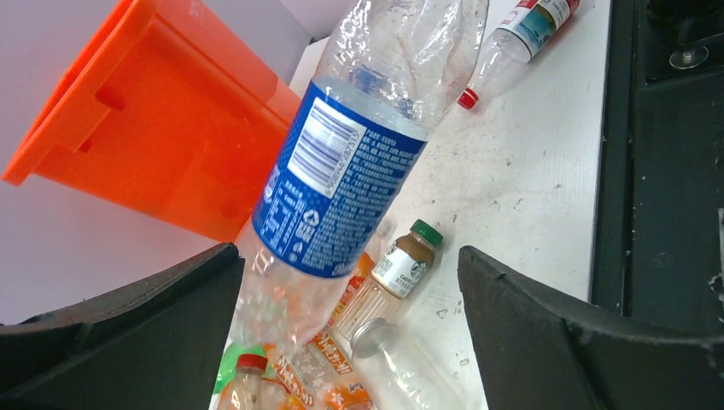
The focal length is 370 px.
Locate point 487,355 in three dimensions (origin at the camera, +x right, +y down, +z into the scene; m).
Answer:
(0.040, 0.046, 0.115)

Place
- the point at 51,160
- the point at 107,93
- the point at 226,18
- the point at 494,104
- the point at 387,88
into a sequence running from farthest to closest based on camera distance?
the point at 226,18, the point at 494,104, the point at 51,160, the point at 107,93, the point at 387,88

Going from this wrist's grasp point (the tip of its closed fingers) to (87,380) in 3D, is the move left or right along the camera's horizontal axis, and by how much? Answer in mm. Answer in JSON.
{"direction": "left", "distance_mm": 44}

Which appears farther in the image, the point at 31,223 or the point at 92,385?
the point at 31,223

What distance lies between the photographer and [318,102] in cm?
14.0

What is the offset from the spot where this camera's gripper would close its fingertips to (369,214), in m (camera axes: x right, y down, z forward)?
(0.009, -0.015, 0.009)

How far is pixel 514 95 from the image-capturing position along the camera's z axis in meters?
0.502

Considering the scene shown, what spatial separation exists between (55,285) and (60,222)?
105 millimetres

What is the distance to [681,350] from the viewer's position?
0.046 meters

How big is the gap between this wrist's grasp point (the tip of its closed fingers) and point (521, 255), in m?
0.315

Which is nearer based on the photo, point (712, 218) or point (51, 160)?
point (712, 218)

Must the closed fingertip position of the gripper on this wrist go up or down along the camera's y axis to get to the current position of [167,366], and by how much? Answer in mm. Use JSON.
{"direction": "down", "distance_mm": 23}

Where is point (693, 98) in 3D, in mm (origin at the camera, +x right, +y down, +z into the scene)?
(334, -111, 365)

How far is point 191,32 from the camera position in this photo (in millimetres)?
437

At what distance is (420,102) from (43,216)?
707mm

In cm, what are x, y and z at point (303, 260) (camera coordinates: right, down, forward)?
(-2.4, 2.2, 16.0)

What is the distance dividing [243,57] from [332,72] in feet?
1.593

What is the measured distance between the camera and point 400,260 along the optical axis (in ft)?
1.432

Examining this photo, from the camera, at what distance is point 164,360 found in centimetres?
9.1

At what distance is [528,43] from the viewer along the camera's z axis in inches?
18.59

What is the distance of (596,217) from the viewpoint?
376 millimetres

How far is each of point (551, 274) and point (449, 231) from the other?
0.131 m

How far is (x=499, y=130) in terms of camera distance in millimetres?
493

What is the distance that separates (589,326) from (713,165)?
386mm

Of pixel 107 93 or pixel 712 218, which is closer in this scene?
pixel 712 218

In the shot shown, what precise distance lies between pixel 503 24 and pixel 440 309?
0.377 metres

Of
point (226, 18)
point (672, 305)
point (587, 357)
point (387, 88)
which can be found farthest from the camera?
point (226, 18)
